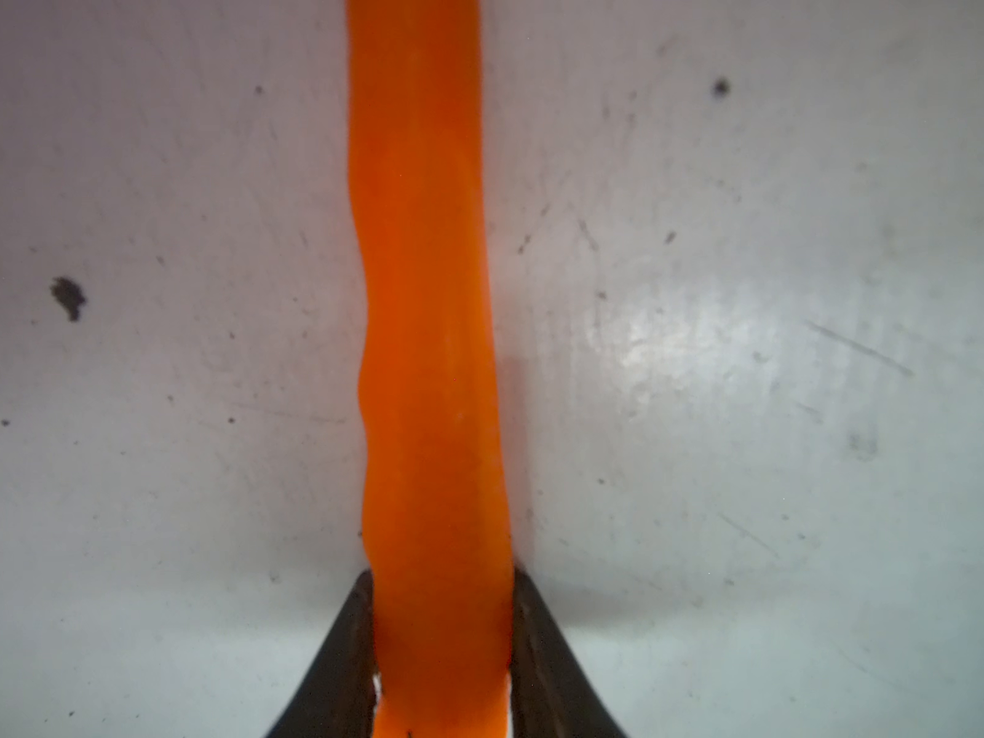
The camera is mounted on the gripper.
What is the lateral distance, with direction, from the gripper tips to the orange-handled sickle at pixel (x=458, y=662) (cm)? Count left as positive. -> -0.4
